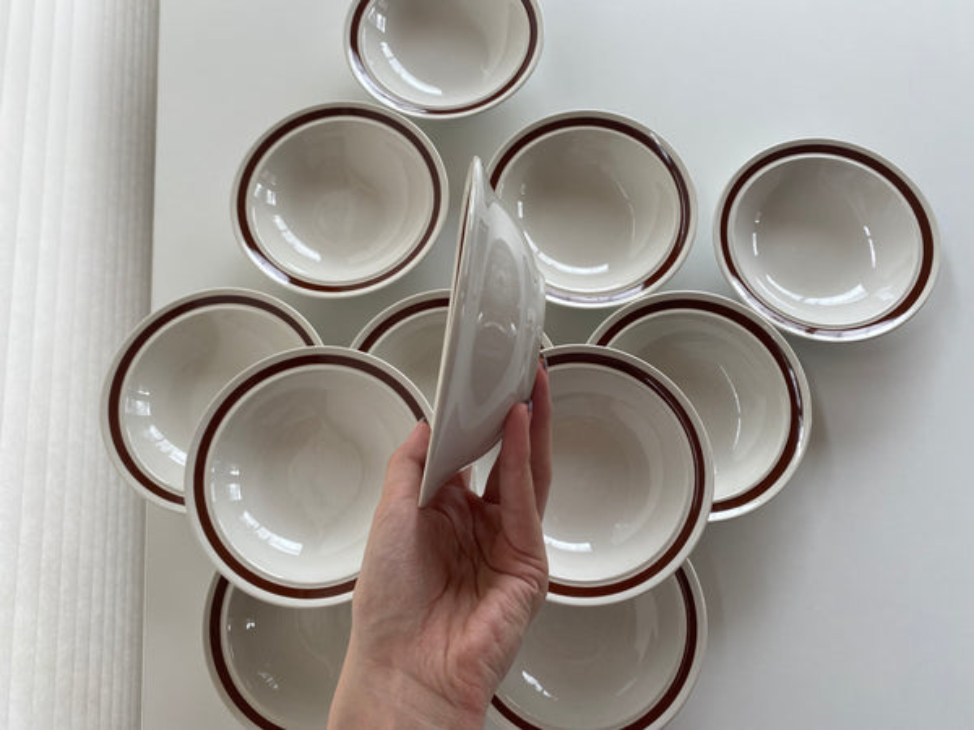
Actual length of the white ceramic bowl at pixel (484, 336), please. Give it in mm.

158 mm.

